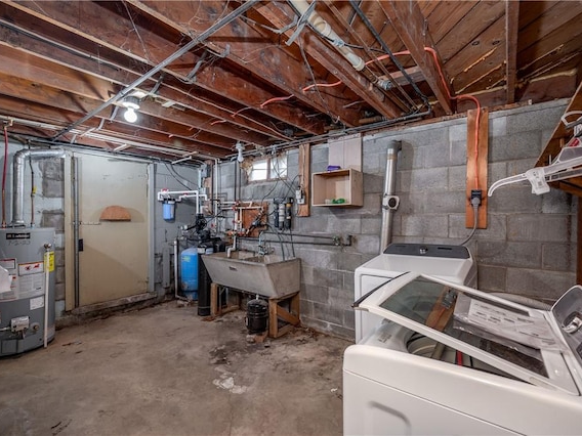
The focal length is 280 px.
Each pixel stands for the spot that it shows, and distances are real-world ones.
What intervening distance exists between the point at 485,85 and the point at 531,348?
7.40ft

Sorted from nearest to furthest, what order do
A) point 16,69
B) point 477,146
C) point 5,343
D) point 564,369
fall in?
point 564,369, point 16,69, point 477,146, point 5,343

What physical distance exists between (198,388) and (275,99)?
8.13 feet

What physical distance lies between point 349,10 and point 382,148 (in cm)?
161

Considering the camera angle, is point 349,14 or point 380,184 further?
point 380,184

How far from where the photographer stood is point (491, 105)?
233 centimetres

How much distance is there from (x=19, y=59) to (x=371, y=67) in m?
2.41

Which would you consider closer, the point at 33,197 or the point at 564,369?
the point at 564,369

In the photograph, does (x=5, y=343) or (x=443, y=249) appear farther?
(x=5, y=343)

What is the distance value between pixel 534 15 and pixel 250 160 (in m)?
3.30

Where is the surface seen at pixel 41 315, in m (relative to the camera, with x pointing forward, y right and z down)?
(3.00, -2.62, 1.03)

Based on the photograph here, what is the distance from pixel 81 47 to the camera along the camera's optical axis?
5.78 ft

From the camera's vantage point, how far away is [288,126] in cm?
327

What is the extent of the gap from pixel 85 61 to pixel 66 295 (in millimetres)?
3099

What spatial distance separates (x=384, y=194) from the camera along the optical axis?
8.95ft

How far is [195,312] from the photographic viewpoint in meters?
4.08

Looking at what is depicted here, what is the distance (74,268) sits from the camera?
372cm

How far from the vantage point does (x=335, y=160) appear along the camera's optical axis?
3.17 meters

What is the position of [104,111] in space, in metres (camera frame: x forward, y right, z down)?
(2.72, -1.79, -1.03)

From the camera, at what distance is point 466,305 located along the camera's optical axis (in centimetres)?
115

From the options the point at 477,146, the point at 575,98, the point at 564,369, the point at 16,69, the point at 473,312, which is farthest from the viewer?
the point at 477,146

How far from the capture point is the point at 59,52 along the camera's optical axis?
5.91 ft

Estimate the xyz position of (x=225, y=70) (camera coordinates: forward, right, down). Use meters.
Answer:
(2.12, -0.49, -1.12)
